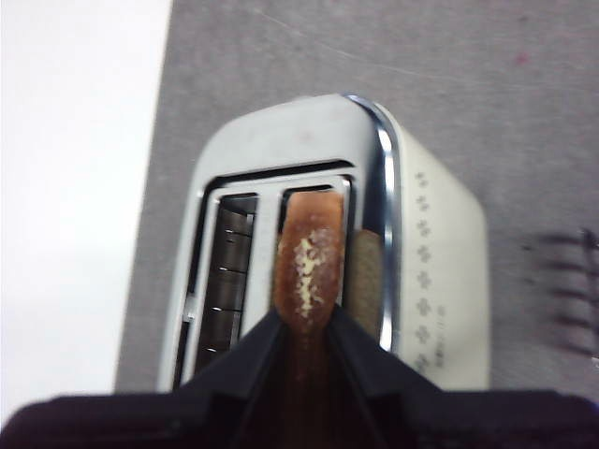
point-to-point distance the toaster @ column 430, row 253–the spot at pixel column 91, row 373 ... 52.9 centimeters
the toaster @ column 430, row 253 z distance from camera ... 23.4 centimeters
the spot at pixel column 72, row 344 distance from the spot at pixel column 532, row 205 ... 55.7 centimeters
closer one (the spot at pixel column 72, row 344, the spot at pixel column 532, row 205) ... the spot at pixel column 532, row 205
camera-to-spot at pixel column 393, row 147 distance ... 21.8 centimeters
